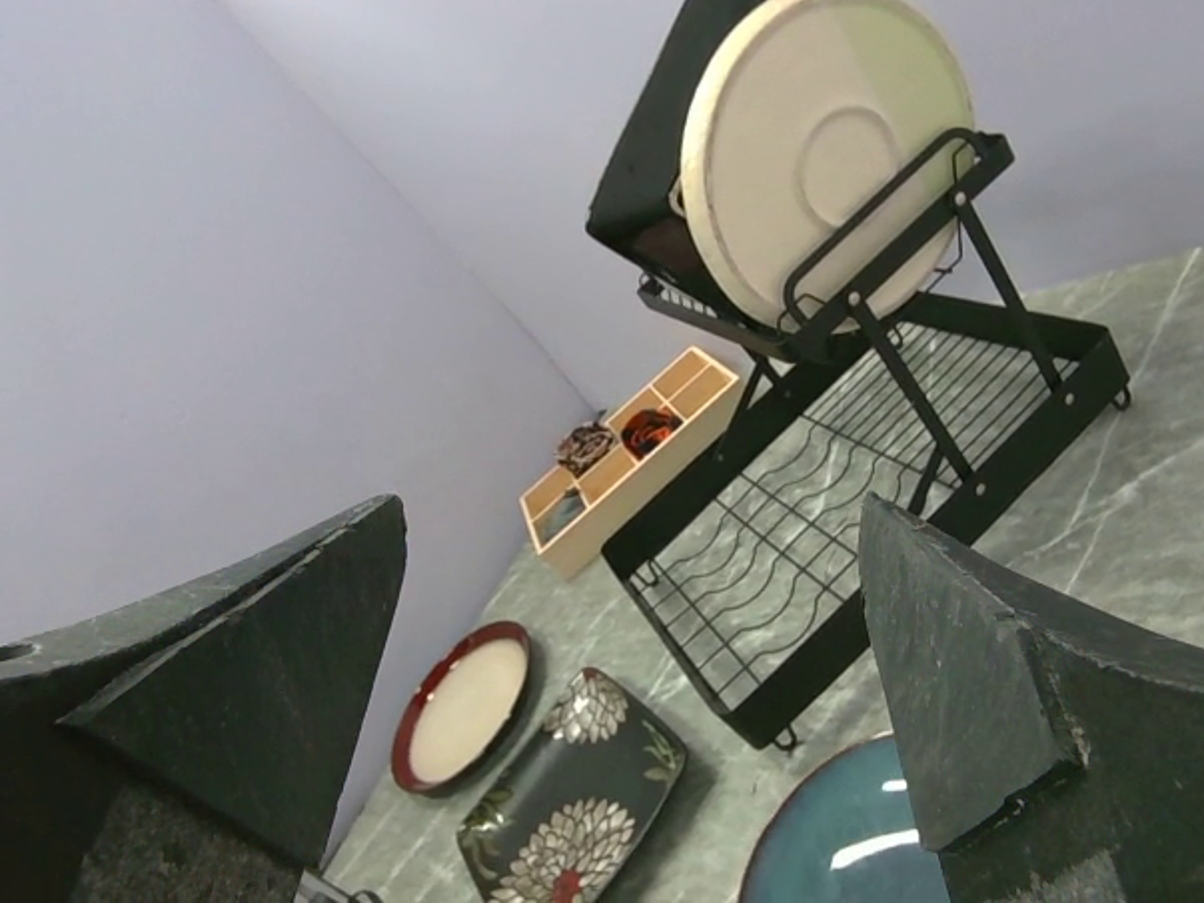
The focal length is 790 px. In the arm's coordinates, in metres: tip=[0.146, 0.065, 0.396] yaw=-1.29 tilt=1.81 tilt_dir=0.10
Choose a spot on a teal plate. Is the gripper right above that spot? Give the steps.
Teal plate: pixel (841, 842)
Going straight down, the gripper lands: below the image
Error right in the image ≈ -0.140 m
Error up in the image ≈ 0.149 m
Image right, in the arm's axes = (cos(yaw), sin(yaw)) = (cos(-1.29), sin(-1.29)) = (0.277, -0.961)
Image up, in the arm's axes = (-sin(yaw), cos(yaw)) = (0.961, 0.277)
Move = error right * image right + error up * image up = -0.140 * (0.277, -0.961) + 0.149 * (0.961, 0.277) = (0.104, 0.176) m
Goal = tip + move = (0.146, 0.065) + (0.104, 0.176) = (0.250, 0.241) m
Distance to move = sqrt(0.104^2 + 0.176^2) = 0.204 m
Lined up (within 0.02 m)? 0.204 >= 0.02, so no
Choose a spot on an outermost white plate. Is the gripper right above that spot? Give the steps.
Outermost white plate: pixel (831, 82)
Going straight down, the gripper lands: below the image
Error right in the image ≈ 0.090 m
Error up in the image ≈ 0.373 m
Image right, in the arm's axes = (cos(yaw), sin(yaw)) = (cos(-1.29), sin(-1.29)) = (0.277, -0.961)
Image up, in the arm's axes = (-sin(yaw), cos(yaw)) = (0.961, 0.277)
Move = error right * image right + error up * image up = 0.090 * (0.277, -0.961) + 0.373 * (0.961, 0.277) = (0.383, 0.017) m
Goal = tip + move = (0.146, 0.065) + (0.383, 0.017) = (0.529, 0.082) m
Distance to move = sqrt(0.383^2 + 0.017^2) = 0.383 m
Lined up (within 0.02 m)? 0.383 >= 0.02, so no
